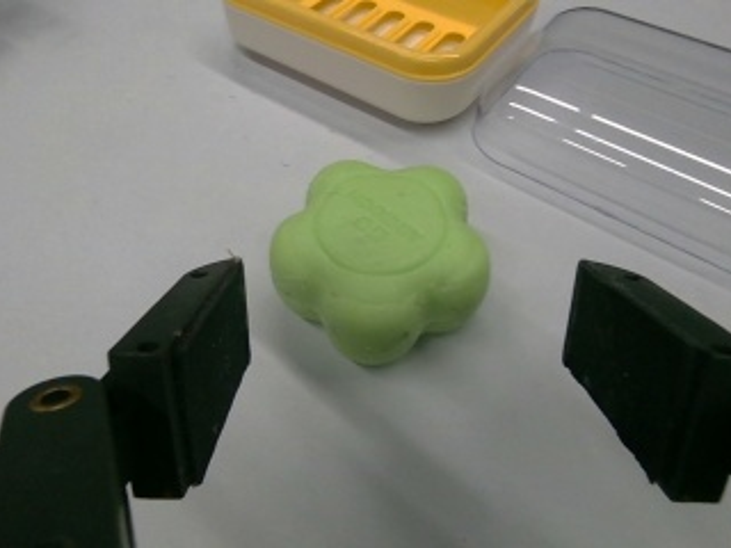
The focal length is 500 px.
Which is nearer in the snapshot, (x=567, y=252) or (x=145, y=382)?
(x=145, y=382)

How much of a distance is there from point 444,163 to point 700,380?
0.15 meters

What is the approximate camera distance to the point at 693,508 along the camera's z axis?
0.432 feet

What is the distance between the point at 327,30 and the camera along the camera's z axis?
200 millimetres

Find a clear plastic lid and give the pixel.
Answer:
(656,138)

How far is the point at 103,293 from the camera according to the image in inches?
6.77

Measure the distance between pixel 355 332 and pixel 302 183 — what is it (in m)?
0.09

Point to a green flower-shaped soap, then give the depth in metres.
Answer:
[380, 259], 0.135 metres

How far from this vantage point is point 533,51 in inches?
9.57

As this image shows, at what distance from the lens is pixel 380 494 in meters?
0.14

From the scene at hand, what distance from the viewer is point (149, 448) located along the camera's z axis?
6.9cm

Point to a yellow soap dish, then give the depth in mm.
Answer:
(384, 42), 190 mm

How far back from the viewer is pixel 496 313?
165mm

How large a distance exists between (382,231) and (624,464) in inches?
3.71

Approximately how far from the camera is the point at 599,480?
0.14 meters

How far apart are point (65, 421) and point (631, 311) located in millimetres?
85

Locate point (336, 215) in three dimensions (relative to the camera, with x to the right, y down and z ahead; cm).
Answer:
(-0.8, -1.7, 14.4)

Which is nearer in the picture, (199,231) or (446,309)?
(446,309)

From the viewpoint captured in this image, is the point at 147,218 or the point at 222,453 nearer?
the point at 222,453

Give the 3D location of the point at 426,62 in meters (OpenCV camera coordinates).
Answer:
(0.023, -0.079, 0.185)
